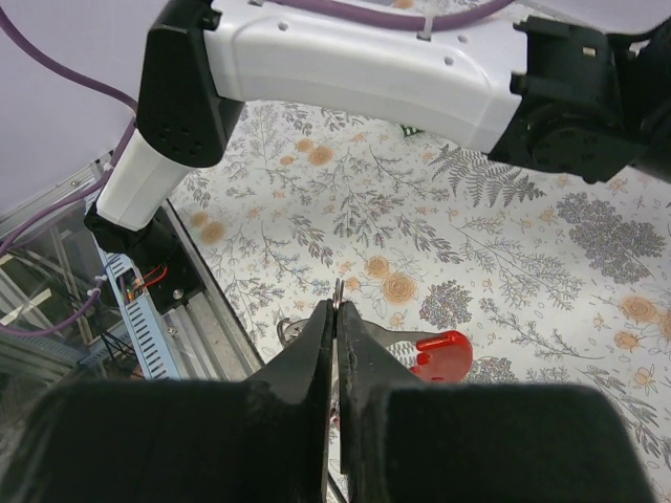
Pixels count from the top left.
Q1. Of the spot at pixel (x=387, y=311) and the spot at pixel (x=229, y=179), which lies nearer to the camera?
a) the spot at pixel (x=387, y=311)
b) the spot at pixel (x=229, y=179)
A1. a

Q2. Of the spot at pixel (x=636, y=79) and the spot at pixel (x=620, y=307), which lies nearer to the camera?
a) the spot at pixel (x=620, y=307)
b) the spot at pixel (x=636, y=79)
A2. b

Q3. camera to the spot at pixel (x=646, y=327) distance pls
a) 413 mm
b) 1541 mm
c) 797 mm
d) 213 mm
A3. a

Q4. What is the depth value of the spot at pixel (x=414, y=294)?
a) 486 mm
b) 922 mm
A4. a

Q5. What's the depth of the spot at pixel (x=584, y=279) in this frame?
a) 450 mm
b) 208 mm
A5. a

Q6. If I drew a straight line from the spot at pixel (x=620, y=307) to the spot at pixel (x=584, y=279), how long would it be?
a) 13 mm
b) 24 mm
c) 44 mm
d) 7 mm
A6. c

